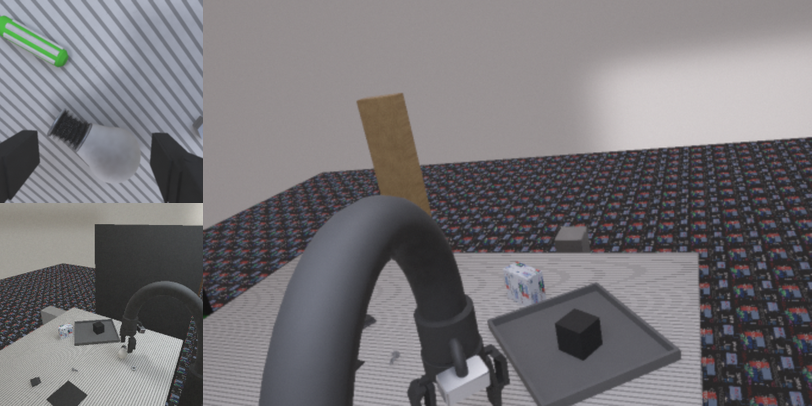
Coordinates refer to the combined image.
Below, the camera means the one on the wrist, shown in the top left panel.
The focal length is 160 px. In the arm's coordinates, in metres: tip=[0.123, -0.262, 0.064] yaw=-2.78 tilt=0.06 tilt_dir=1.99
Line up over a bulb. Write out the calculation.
Bulb: at (100, 147)
Spot straight below the gripper: (97, 134)
Error right in the picture ~ 0.002 m
Error up in the picture ~ -0.007 m
Picture right, in the arm's axes = (cos(yaw), sin(yaw)) = (cos(-2.78), sin(-2.78)) = (-0.935, -0.354)
Picture up, in the arm's axes = (-sin(yaw), cos(yaw)) = (0.354, -0.935)
Move = error right * picture right + error up * picture up = 0.002 * (-0.935, -0.354) + (-0.007) * (0.354, -0.935) = (-0.004, 0.006) m
Target = tip + move = (0.123, -0.262) + (-0.004, 0.006) = (0.119, -0.256) m
Distance to move = sqrt((-0.004)**2 + 0.006**2) = 0.007 m
Lined up already (within 0.02 m)? 0.007 < 0.02, so yes
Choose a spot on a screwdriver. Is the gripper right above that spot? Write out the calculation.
Screwdriver: at (23, 36)
Spot straight below the gripper: (97, 134)
Error right in the picture ~ -0.054 m
Error up in the picture ~ 0.069 m
Picture right, in the arm's axes = (cos(yaw), sin(yaw)) = (cos(-2.78), sin(-2.78)) = (-0.935, -0.354)
Picture up, in the arm's axes = (-sin(yaw), cos(yaw)) = (0.354, -0.935)
Move = error right * picture right + error up * picture up = -0.054 * (-0.935, -0.354) + 0.069 * (0.354, -0.935) = (0.075, -0.045) m
Target = tip + move = (0.123, -0.262) + (0.075, -0.045) = (0.198, -0.307) m
Distance to move = sqrt(0.075**2 + (-0.045)**2) = 0.087 m
Lined up (within 0.02 m)? 0.087 >= 0.02, so no
